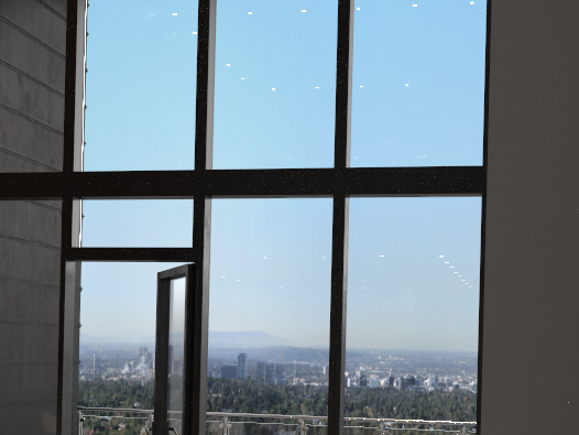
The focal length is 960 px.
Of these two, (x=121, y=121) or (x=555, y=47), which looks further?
(x=121, y=121)

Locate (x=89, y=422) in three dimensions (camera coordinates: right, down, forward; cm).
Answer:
(-228, 233, 1088)

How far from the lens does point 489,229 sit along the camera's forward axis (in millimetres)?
5251

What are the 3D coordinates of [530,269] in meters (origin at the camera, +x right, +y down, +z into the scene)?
(1.30, 0.28, 5.17)

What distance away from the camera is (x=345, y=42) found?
578 centimetres

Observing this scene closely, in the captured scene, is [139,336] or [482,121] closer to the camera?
[482,121]

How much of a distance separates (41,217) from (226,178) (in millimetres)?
1273

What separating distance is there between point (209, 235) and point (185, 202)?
26 cm

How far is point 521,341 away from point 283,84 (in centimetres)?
211

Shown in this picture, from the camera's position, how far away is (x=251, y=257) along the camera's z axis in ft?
19.2

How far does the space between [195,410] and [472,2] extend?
113 inches

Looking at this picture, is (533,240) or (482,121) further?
(482,121)

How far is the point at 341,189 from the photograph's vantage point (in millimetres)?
5658

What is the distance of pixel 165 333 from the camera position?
258 inches

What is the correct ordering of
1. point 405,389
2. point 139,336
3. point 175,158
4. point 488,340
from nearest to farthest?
point 488,340, point 405,389, point 175,158, point 139,336

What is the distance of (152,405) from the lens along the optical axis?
2402 cm

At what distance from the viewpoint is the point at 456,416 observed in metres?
5.41

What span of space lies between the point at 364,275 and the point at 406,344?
47 centimetres

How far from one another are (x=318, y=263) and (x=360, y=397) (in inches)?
32.6

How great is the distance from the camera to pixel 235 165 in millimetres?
5956

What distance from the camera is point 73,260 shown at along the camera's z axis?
607 cm

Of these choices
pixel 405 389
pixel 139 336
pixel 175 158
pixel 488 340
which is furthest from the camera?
pixel 139 336

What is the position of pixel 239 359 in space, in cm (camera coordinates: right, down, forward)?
(-30, 86, 578)
